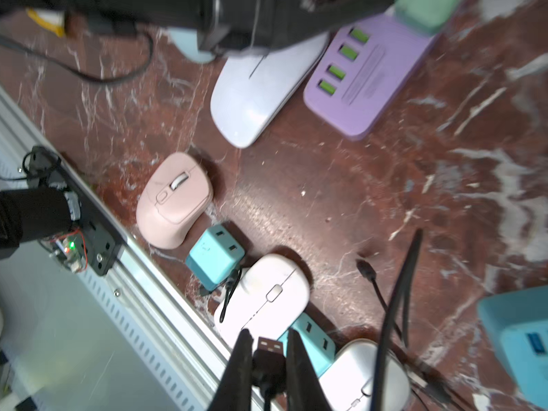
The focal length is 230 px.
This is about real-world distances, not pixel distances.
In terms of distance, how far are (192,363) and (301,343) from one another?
10.18 inches

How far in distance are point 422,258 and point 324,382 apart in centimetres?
12.2

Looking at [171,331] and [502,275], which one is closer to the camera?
[502,275]

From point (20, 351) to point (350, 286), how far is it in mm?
684

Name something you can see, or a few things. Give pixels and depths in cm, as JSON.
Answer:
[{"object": "flat lilac wireless mouse", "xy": [256, 96], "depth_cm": 17.7}, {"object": "free black USB plug", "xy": [270, 350], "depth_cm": 8.9}]

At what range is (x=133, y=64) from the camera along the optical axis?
0.817ft

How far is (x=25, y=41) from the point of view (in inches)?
12.43

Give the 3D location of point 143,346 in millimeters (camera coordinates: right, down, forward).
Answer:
(-177, 177, 305)

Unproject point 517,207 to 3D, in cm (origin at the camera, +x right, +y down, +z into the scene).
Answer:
(15.4, 0.1, 15.1)

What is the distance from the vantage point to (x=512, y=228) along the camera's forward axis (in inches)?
6.03

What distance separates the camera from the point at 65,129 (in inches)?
12.22

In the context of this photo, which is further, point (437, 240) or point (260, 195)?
point (260, 195)

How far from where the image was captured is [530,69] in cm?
14.0

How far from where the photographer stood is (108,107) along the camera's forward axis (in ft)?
0.896

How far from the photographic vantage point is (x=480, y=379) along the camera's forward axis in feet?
0.564

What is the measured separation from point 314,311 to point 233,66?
0.206 metres

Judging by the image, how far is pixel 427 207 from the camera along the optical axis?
0.553 feet

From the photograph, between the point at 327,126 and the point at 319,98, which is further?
the point at 327,126
